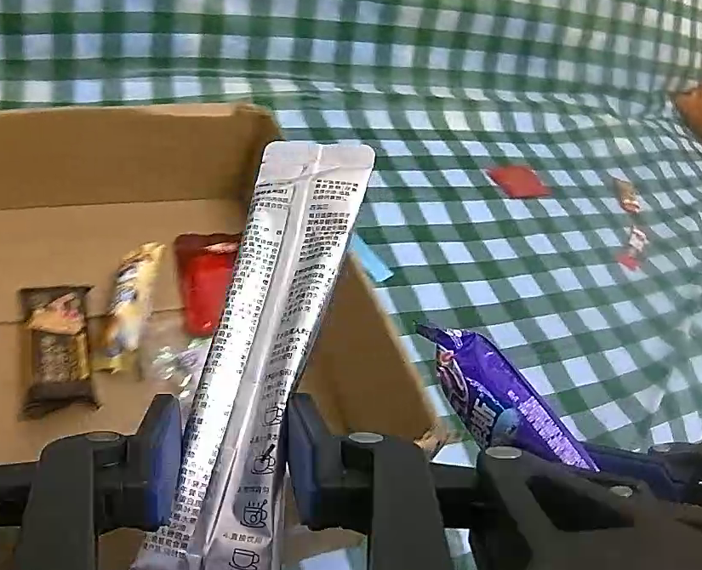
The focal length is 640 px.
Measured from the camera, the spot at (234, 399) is 135 mm away.
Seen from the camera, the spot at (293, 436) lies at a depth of 122 mm.
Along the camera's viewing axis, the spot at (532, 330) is 620 mm out.
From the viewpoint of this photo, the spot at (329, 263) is 146 mm away.
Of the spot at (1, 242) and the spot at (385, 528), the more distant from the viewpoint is the spot at (1, 242).
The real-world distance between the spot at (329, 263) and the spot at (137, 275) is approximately 352 mm.
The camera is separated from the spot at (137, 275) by 462 mm.
